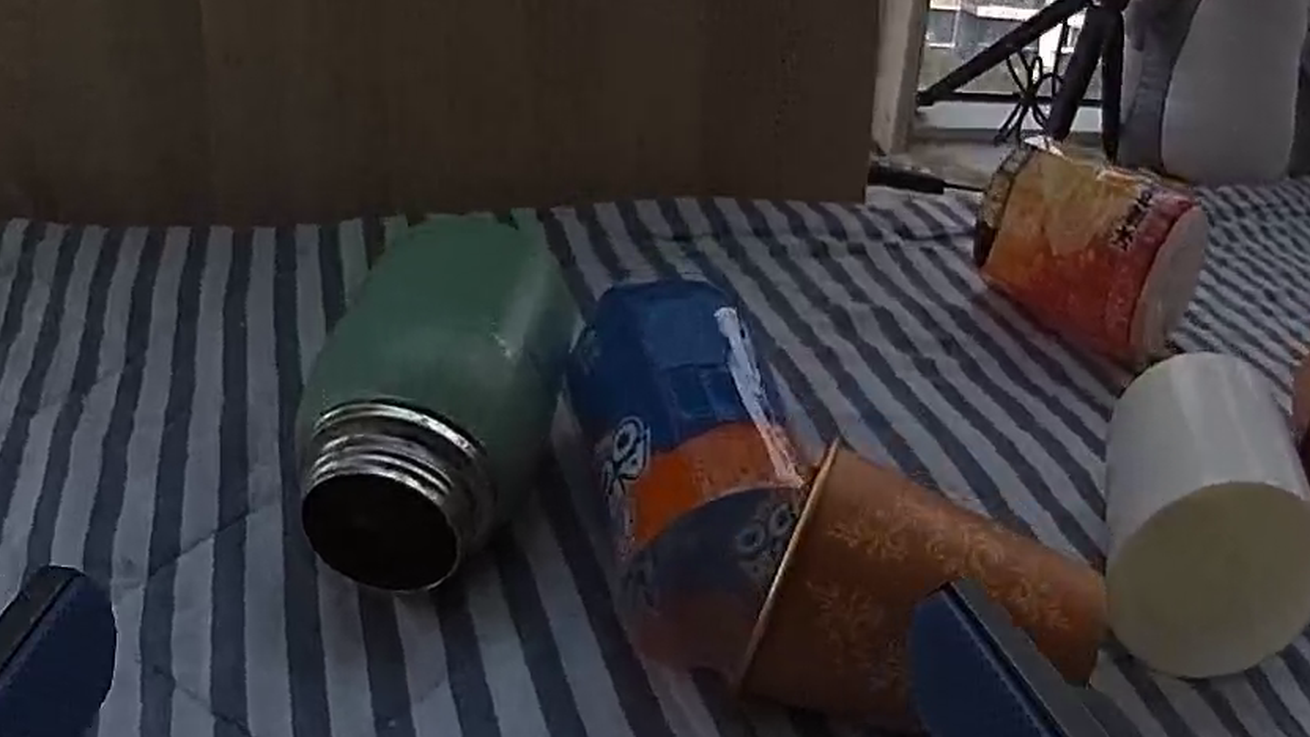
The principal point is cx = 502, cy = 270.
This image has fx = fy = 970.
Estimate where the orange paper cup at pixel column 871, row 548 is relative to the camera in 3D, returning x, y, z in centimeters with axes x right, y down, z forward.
[8.3, 6.1, 20.7]
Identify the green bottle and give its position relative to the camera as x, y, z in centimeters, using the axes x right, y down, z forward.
[-2.3, 3.4, 25.6]
